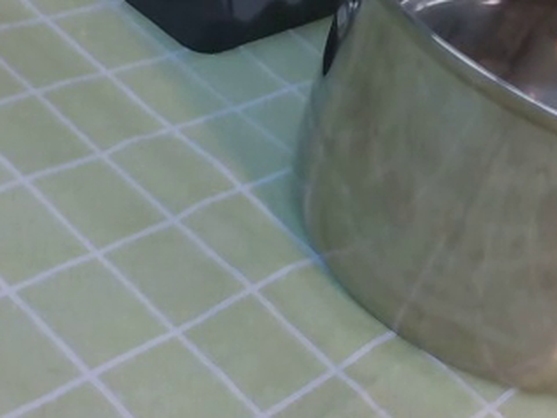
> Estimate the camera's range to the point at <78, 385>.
36.0 centimetres.
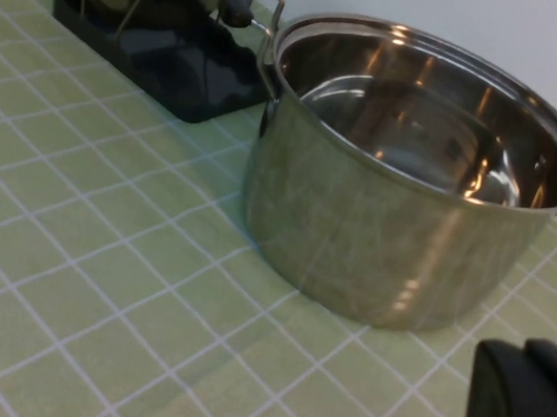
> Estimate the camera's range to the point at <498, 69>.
50.3 centimetres.
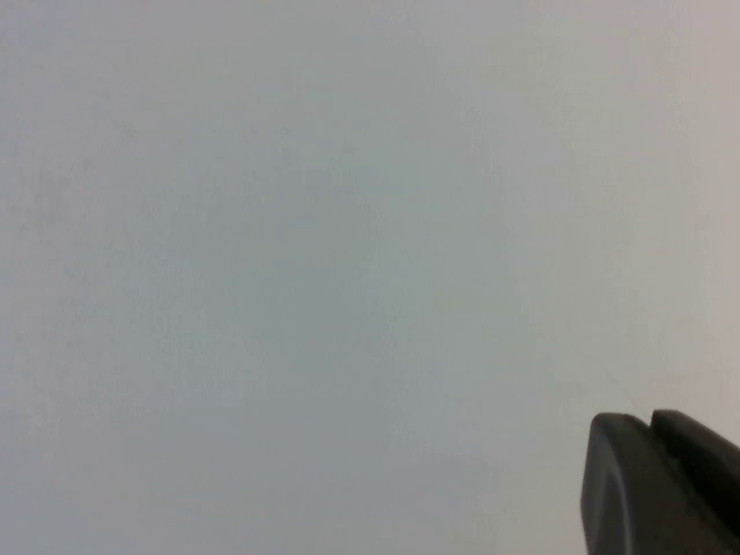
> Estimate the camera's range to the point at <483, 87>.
40.6 centimetres.
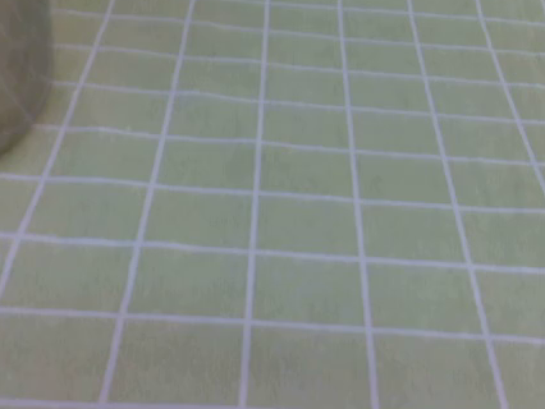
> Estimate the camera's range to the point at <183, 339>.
29.6 centimetres.
